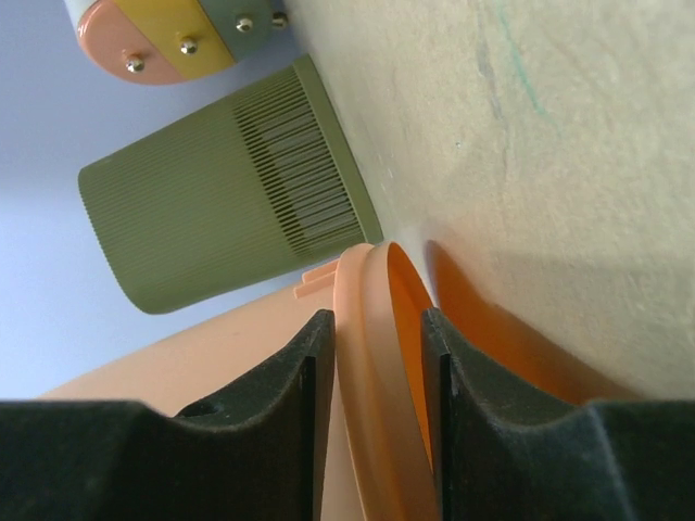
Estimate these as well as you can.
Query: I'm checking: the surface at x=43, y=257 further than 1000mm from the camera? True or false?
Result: false
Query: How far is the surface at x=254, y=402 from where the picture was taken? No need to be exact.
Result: 8cm
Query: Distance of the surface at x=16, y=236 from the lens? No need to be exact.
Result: 79cm
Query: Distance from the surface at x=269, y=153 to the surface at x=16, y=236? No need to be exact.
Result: 53cm
